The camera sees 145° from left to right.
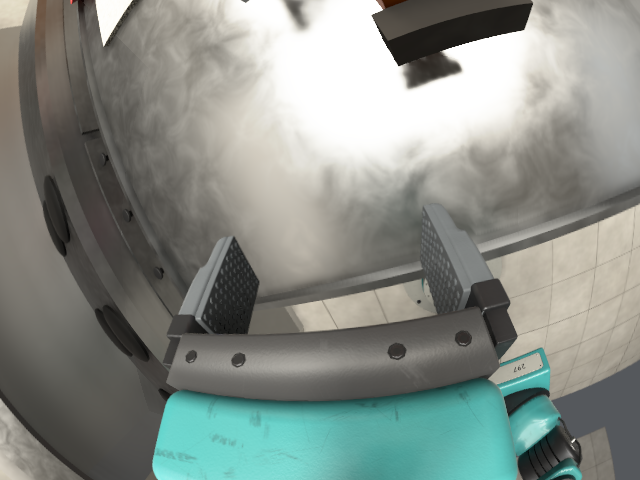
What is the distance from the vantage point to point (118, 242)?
0.796 metres

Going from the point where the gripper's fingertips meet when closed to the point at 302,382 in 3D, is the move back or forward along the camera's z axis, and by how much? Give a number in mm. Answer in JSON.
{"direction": "back", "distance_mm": 75}

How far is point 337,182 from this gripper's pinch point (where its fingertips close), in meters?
0.156

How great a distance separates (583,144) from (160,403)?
1963 millimetres

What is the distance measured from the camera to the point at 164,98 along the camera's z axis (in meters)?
0.290

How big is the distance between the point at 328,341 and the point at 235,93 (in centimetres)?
30.1

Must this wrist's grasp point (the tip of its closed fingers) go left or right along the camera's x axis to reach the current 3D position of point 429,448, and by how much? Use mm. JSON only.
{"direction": "right", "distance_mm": 17}

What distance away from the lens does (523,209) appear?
0.210m

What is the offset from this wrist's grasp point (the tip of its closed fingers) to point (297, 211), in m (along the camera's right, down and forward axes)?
(-0.033, -0.039, 0.172)

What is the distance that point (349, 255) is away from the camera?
306 millimetres

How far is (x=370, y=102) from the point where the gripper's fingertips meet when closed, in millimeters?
173

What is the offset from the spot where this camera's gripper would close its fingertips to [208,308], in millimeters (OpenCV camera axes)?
(-51, 24, -37)

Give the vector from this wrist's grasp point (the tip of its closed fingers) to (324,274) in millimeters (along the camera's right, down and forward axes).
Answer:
(0, 41, 200)

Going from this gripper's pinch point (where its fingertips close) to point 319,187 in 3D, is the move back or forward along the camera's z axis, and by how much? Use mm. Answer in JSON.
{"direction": "forward", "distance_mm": 149}

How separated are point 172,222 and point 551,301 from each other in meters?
1.812

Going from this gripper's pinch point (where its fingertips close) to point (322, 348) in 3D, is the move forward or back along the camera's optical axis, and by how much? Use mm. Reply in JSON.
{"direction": "back", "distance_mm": 69}

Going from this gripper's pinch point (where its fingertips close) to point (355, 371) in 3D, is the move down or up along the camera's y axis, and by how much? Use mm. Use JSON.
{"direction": "down", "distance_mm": 27}

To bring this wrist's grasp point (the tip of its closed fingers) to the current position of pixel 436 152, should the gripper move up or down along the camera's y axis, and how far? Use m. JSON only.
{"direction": "up", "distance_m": 0.091}

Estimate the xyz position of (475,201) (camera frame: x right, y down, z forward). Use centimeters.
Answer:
(16.2, -4.0, 22.8)

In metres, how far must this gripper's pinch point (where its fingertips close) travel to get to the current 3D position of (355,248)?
0.172
